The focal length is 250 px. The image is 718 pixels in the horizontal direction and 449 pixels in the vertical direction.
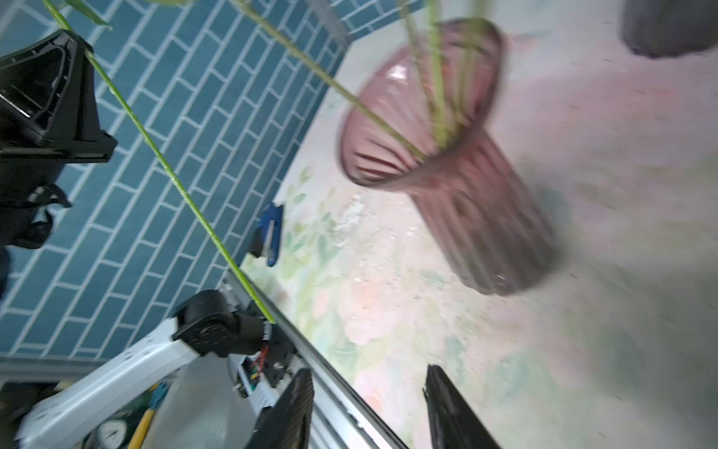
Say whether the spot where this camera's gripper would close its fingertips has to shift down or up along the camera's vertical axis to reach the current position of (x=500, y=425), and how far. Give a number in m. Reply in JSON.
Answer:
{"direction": "down", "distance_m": 0.113}

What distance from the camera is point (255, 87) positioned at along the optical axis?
672mm

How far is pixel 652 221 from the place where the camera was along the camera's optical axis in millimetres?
218

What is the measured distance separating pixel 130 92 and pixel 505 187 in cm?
71.9

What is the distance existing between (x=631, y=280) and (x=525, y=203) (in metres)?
0.117

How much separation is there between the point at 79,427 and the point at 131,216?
0.403 meters

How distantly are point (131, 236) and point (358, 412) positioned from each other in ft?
2.004

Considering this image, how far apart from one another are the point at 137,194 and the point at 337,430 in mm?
615

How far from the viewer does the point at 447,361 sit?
0.911 ft

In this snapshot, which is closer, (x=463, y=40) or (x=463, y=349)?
(x=463, y=40)

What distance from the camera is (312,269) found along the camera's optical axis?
0.485 metres

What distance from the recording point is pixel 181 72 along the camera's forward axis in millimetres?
566

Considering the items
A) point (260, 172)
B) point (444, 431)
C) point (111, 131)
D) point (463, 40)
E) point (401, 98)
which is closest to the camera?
point (444, 431)

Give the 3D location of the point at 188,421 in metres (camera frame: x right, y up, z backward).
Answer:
(-0.394, -0.388, -0.559)

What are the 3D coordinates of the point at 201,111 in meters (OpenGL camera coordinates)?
(-0.392, 0.276, -0.606)

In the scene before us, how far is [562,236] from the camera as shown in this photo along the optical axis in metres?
0.255

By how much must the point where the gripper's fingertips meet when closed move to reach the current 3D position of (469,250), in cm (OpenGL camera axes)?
(8.5, 3.8, -11.0)

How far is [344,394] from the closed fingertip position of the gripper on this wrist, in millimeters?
290

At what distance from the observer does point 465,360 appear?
0.268 metres

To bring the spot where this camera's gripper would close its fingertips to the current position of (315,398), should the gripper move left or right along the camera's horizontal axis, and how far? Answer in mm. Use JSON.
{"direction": "left", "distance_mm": 72}

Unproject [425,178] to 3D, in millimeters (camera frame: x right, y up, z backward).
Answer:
(30, 26, -127)

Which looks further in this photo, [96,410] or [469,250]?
[96,410]

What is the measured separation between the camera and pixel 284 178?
77.4cm

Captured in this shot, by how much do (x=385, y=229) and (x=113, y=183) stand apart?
58.6 centimetres

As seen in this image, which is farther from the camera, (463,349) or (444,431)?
(463,349)

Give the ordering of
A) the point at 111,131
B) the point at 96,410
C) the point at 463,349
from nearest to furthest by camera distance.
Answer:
the point at 463,349 < the point at 96,410 < the point at 111,131

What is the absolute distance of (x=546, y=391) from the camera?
8.67 inches
